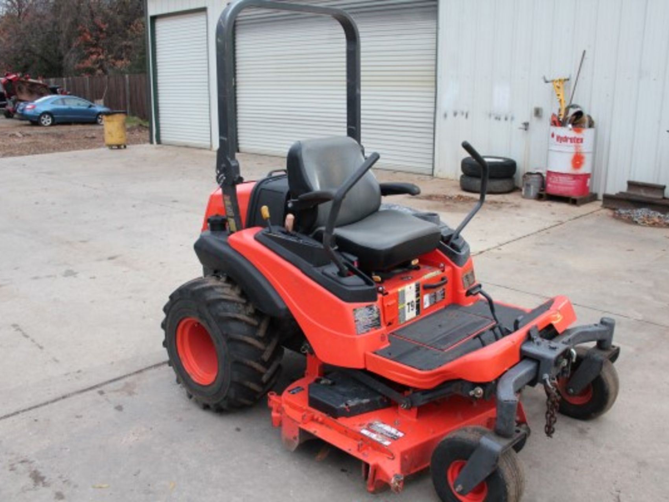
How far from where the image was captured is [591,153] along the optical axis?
8.81 meters

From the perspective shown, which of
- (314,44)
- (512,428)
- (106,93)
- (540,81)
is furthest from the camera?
(106,93)

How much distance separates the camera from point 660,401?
363cm

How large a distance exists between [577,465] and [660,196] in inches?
244

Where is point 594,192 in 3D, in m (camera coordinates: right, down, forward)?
(3.52, -0.79, 9.16)

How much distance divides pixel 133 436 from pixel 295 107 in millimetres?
10917

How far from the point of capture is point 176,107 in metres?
16.6

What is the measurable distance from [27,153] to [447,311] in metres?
14.7

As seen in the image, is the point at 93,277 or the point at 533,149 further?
the point at 533,149

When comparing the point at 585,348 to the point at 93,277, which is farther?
the point at 93,277

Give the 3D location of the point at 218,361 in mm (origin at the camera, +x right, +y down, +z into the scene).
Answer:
(-585, 553, 3432)

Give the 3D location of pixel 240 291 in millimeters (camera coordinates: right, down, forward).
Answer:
(-469, 201, 3416)

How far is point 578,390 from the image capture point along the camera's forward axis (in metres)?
3.31

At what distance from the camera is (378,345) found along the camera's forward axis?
9.93 feet

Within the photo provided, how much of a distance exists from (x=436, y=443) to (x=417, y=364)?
333 millimetres

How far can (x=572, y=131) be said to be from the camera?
8.69 m

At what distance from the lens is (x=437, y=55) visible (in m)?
10.8

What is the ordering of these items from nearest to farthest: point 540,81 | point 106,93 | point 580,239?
1. point 580,239
2. point 540,81
3. point 106,93

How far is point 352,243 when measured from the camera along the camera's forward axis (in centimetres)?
318

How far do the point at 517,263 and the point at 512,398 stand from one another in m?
3.87

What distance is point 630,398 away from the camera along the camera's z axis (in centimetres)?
366

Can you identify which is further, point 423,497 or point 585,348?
point 585,348

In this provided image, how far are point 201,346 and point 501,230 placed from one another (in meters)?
4.70
